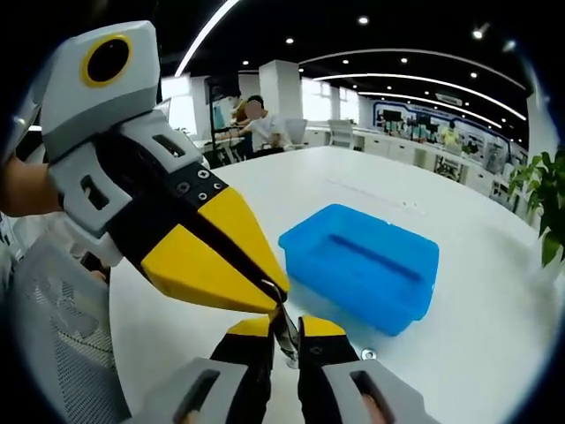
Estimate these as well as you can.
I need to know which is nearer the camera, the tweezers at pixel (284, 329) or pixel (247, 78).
the tweezers at pixel (284, 329)
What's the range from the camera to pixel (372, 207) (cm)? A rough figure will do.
37 cm
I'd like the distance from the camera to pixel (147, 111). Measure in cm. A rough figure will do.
8 cm
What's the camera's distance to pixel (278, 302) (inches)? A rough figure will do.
3 in
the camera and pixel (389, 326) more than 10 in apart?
nope
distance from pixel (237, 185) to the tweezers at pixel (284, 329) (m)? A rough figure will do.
0.49 m
